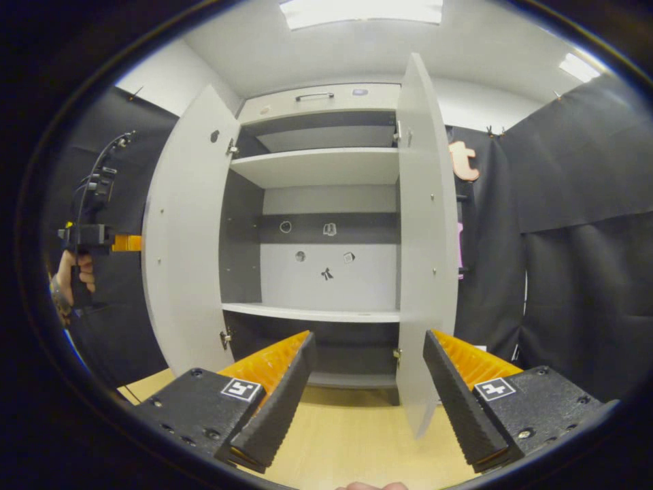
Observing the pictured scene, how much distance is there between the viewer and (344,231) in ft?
2.474

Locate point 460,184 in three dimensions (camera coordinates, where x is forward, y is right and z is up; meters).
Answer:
(0.930, 0.678, 0.369)

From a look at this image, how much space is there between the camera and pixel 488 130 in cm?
92.6

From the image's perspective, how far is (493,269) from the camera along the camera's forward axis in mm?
834

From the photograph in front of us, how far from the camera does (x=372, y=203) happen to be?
2.402ft

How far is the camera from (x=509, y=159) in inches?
33.01

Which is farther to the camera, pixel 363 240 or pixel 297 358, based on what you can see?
pixel 363 240

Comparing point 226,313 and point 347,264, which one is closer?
point 226,313

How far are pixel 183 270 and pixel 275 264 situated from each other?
39.3cm

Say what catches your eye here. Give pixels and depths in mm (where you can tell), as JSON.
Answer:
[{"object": "light wooden floor", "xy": [358, 436]}, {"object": "handle", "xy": [315, 94], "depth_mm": 502}, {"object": "shoe cabinet", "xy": [328, 167], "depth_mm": 588}]

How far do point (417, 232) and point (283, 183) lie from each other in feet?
1.839

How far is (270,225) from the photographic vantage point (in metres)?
0.806

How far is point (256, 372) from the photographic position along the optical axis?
0.310 feet

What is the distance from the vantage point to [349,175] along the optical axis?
2.142ft

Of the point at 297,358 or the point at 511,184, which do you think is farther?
the point at 511,184

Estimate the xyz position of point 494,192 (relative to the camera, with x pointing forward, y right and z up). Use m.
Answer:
(0.873, 0.875, 0.330)

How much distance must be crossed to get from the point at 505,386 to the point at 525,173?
1.259m

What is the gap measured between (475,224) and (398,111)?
2.534ft
